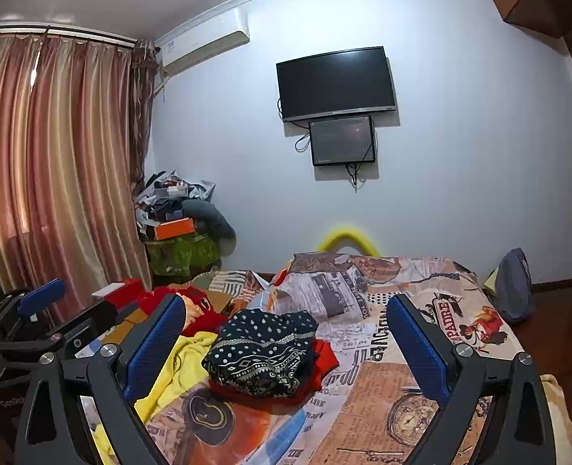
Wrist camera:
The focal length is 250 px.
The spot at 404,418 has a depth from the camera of 1ft.
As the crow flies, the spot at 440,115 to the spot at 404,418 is 5ft.
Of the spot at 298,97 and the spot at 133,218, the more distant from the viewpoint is the spot at 133,218.
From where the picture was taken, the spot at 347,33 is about 4ft away.
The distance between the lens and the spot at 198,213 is 5ft.
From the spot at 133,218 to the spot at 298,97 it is 5ft.
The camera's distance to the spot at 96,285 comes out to 4ft.
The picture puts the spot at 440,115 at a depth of 4ft.
